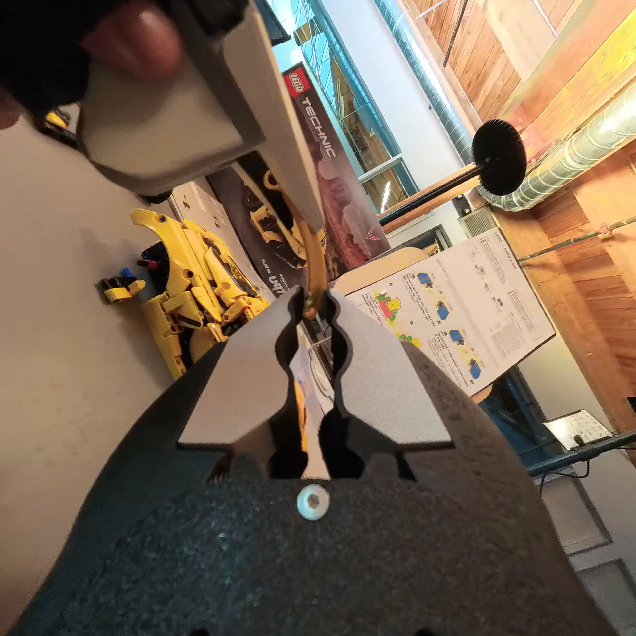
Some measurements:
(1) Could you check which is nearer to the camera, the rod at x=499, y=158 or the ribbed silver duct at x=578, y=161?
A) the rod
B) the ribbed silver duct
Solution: A
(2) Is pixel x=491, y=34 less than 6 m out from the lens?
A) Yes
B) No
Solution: A
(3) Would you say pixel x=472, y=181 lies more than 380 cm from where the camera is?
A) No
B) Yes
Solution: A
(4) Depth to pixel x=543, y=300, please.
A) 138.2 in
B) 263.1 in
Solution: A
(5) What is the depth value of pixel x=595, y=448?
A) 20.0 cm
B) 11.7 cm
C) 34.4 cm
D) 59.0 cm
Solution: D
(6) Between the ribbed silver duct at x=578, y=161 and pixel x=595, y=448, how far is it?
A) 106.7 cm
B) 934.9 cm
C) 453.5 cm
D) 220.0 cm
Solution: D
